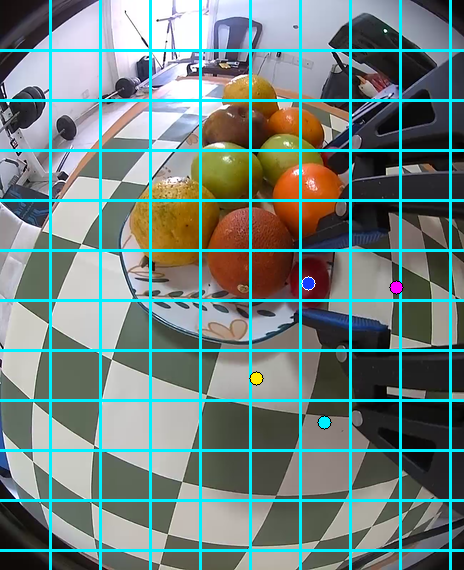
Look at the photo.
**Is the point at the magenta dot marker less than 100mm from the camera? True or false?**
false

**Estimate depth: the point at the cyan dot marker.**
140mm

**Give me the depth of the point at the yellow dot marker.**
148mm

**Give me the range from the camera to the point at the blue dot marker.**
134mm

